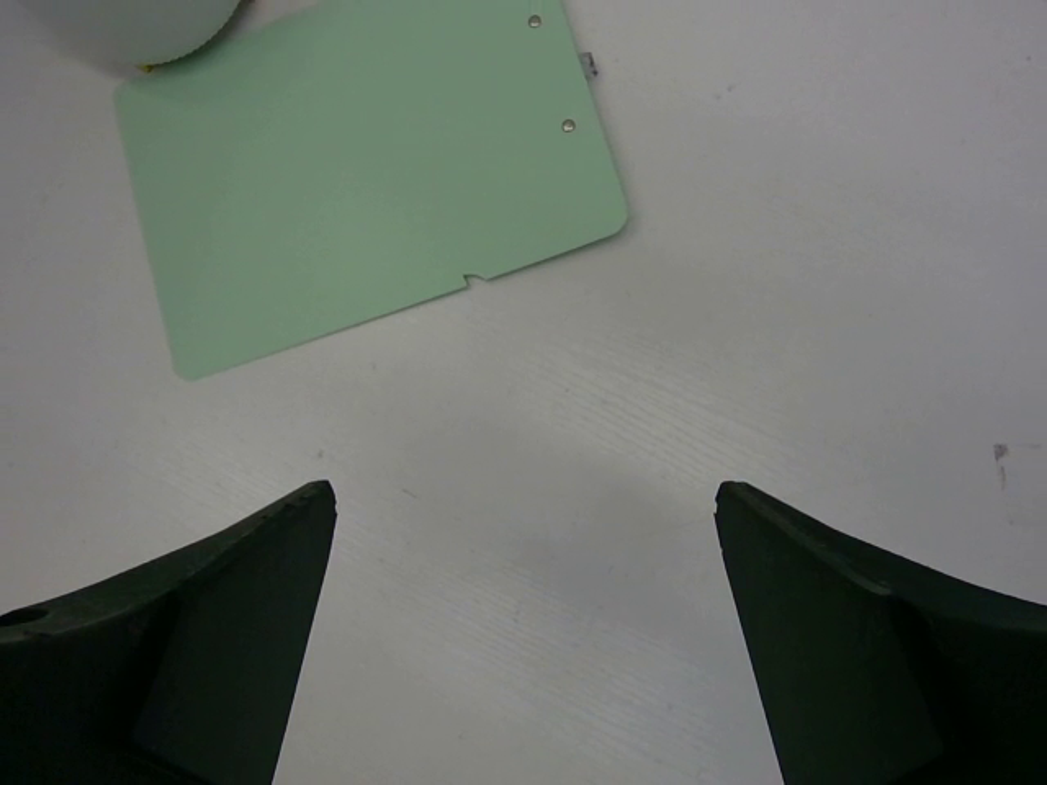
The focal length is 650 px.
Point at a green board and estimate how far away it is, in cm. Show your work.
Pixel: (357, 156)
Opposite edges: (142, 230), (585, 80)
Size in pixels = √((585 - 142)² + (230 - 80)²) = 468 px
Actual size ≈ 31.0 cm
Depth = focal length · actual size / size in pixels = 650 · 31.0 / 468 = 43.1 cm
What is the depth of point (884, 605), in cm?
7.9
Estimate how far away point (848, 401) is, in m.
0.364
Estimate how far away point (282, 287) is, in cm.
41.4
